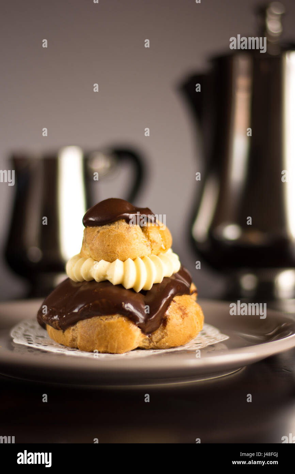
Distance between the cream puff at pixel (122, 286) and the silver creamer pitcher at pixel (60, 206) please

19.1 cm

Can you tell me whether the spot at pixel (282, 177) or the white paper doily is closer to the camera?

the white paper doily

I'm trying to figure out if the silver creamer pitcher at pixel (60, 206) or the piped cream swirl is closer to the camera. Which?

the piped cream swirl

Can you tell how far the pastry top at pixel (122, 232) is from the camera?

35.1 cm

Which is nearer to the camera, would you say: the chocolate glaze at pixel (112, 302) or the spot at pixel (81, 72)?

the chocolate glaze at pixel (112, 302)

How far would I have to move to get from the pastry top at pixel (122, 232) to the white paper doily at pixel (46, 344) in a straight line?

6.1 cm

